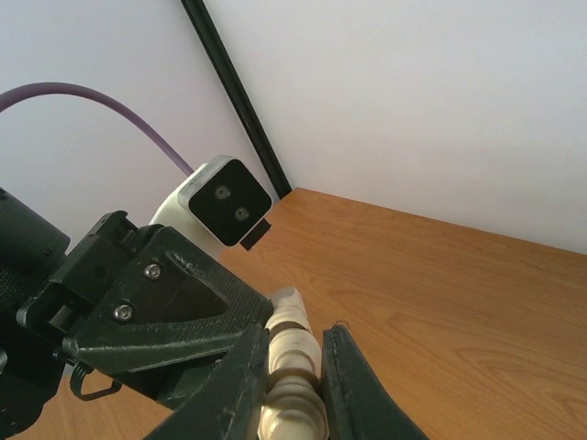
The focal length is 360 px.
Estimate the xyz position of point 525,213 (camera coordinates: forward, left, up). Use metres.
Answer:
(0.476, -0.309, 0.008)

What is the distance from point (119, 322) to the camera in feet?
0.491

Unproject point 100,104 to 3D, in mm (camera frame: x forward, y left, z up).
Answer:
(622, 338, 200)

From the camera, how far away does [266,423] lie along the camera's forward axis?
7.8 cm

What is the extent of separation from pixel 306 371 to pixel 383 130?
514 millimetres

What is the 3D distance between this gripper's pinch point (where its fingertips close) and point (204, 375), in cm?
8.4

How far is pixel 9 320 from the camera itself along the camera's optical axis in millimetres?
207

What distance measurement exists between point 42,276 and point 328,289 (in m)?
0.419

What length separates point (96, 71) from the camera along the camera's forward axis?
610 mm

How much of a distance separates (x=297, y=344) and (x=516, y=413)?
346mm

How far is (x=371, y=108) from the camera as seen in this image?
0.547m

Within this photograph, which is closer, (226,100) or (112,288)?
(112,288)

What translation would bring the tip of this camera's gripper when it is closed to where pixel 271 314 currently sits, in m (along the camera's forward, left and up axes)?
(0.036, 0.009, -0.001)

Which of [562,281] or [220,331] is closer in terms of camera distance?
[220,331]

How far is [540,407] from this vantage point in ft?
1.109

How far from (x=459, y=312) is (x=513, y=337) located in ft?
0.212

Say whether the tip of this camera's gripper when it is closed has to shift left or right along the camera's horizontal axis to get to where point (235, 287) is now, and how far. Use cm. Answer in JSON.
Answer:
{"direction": "left", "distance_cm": 2.5}

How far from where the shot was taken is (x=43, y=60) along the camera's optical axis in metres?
0.563

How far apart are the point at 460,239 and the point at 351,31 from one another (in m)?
0.340

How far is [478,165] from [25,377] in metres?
0.516

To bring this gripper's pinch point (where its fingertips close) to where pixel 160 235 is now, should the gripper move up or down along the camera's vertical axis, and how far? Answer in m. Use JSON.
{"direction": "up", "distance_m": 0.026}

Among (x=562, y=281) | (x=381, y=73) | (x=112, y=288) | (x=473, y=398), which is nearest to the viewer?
(x=112, y=288)

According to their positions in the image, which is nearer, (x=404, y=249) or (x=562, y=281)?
(x=562, y=281)

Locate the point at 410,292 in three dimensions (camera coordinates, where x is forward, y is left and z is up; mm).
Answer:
(500, -162, -103)

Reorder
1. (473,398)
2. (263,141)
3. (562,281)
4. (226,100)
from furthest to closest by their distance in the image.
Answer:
(263,141) → (226,100) → (562,281) → (473,398)

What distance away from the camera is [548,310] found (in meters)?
0.408

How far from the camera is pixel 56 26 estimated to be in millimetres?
564
